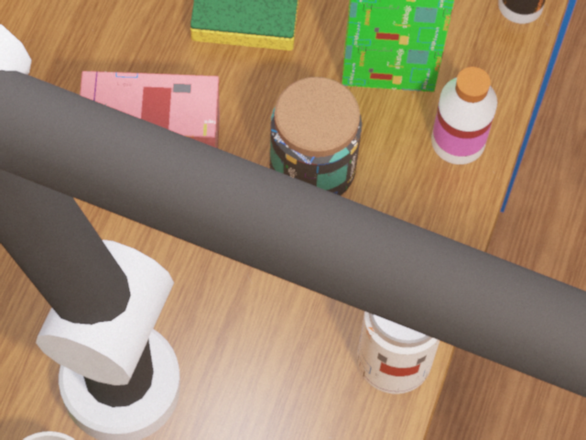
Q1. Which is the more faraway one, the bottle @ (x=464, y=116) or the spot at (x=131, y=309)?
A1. The bottle @ (x=464, y=116)

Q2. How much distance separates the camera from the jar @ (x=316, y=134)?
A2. 1.36 meters

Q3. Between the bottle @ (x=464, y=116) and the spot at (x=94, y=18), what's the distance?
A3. 0.39 meters

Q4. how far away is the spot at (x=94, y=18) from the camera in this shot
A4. 1.54 meters

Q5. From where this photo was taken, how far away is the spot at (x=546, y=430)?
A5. 2.33 meters

